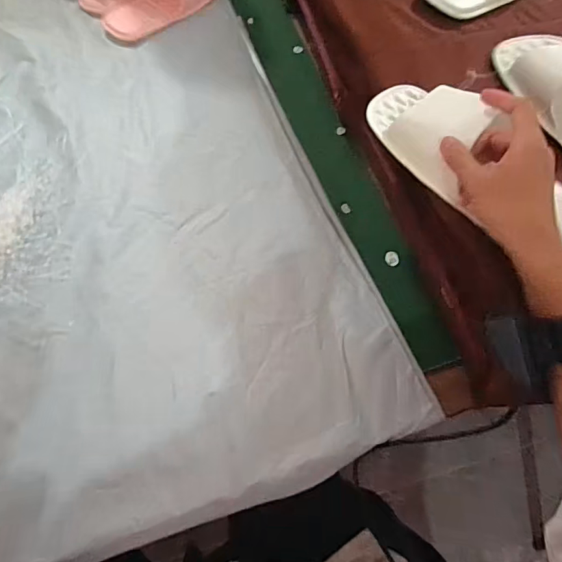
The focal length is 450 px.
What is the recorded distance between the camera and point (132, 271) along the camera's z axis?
518 mm

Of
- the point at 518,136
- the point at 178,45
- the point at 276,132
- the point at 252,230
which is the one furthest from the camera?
the point at 178,45

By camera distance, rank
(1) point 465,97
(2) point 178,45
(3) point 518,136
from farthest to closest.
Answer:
(2) point 178,45 → (1) point 465,97 → (3) point 518,136

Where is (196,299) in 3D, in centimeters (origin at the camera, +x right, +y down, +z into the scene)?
(-9.5, 1.9, 51.0)

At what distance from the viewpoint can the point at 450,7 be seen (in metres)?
0.586

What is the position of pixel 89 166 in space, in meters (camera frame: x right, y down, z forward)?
(-0.248, -0.149, 0.572)

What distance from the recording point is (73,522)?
0.425 metres

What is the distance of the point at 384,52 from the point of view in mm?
577

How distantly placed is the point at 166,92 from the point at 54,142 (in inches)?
6.81

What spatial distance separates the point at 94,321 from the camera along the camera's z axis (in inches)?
19.42

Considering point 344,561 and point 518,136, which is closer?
point 518,136

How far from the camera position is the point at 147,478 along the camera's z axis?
0.446 meters

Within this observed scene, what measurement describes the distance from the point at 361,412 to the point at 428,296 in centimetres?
15.6

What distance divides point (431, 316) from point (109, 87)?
0.544 meters

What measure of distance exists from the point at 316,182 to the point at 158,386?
1.024 feet

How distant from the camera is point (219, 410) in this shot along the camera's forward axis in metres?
0.468

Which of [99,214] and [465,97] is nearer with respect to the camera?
[465,97]

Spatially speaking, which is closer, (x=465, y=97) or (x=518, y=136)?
(x=518, y=136)

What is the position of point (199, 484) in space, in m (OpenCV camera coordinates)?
(-0.078, 0.192, 0.447)

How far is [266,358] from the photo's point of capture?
1.608ft

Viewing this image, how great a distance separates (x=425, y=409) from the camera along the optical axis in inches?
19.06

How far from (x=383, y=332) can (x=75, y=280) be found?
351 millimetres

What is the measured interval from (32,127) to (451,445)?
1.051 m
